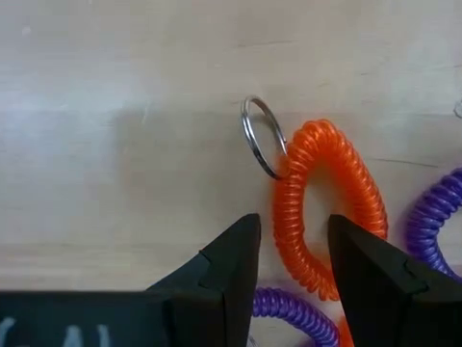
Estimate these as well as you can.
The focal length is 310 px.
Relative to the gripper's current aim, how far over and up or down is the orange spring keychain? Answer: Right: 0.4 cm / up: 3.3 cm
